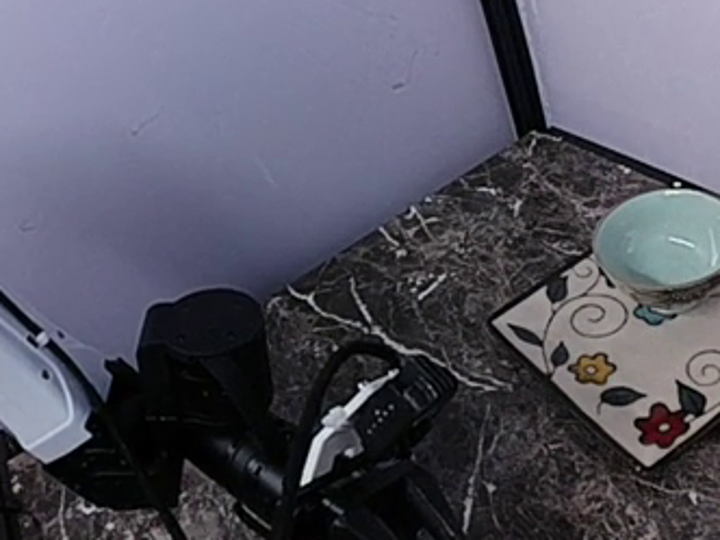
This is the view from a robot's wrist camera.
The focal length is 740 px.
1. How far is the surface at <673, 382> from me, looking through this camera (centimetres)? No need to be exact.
51 centimetres
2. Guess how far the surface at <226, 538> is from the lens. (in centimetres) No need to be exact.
54 centimetres
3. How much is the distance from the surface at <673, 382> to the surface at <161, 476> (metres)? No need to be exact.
0.36 metres
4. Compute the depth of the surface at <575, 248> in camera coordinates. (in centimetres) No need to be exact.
67 centimetres
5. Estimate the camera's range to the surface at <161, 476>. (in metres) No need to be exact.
0.42 metres
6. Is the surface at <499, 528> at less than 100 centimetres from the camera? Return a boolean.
True
